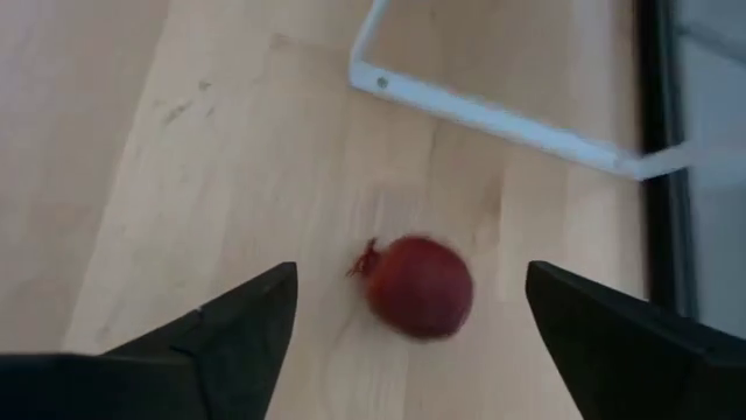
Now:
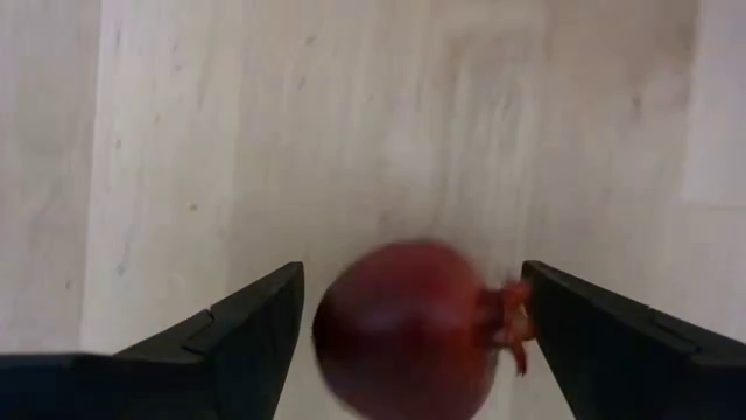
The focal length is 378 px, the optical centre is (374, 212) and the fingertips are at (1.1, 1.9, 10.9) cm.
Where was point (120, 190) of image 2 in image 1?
[117, 265]
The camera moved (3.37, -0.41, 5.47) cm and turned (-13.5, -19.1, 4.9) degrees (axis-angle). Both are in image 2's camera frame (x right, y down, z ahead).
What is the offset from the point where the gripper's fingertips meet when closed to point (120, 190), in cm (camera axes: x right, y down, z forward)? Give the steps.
Same point in image 1: (117, 265)
Lens distortion: small
Corrected for the turn = (117, 265) rotated by (13.5, 19.1, -4.9) degrees = (274, 187)
Shift in x = 274 - 120 = 154 px
Pixels from centre = 274 - 374 = -100 px
Depth = (focal length * move right - pixels from centre * move ahead) / shift = (378 * 3.37 - (-100) * 5.47) / 154 = (1273.86 - (-547)) / 154 = 1820.86 / 154 = 11.8 cm
Right of the camera = (x - centre x) * depth / focal length = (120 - 374) * 11.8 / 378 = -7.9 cm
Down from the camera = (y - centre y) * depth / focal length = (190 - 212) * 11.8 / 378 = -0.7 cm
From the fingertips = (right, down, depth) - fingertips = (-7.9, -0.7, 11.8) - (1.1, 1.9, 10.9) = (-9.0, -2.6, 0.9) cm
Would closing now pinch that exact spot? no
